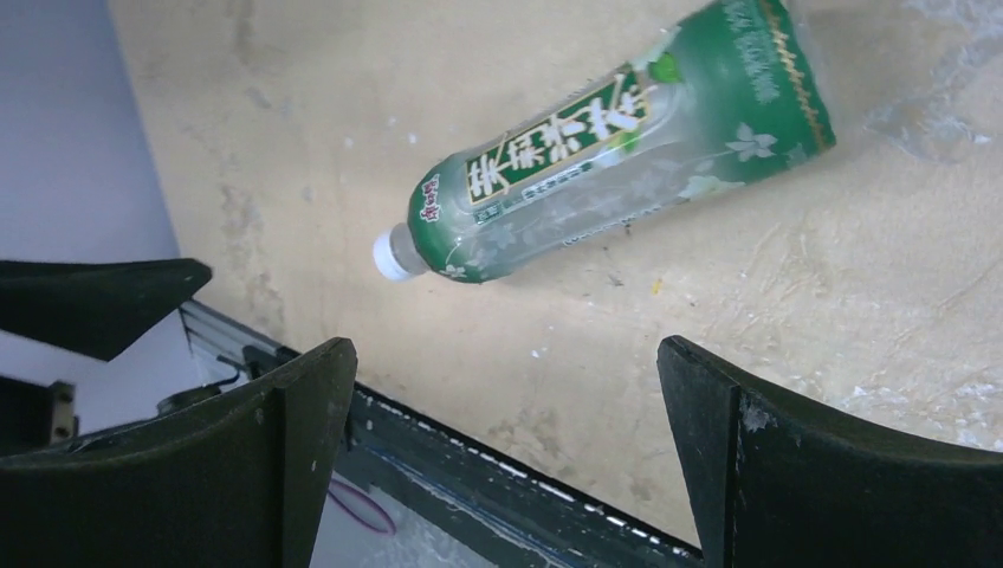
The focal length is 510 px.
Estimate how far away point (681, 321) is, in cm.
26.4
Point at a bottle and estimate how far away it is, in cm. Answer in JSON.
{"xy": [701, 118], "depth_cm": 16.4}
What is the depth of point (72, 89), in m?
0.576
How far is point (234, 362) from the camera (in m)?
0.660
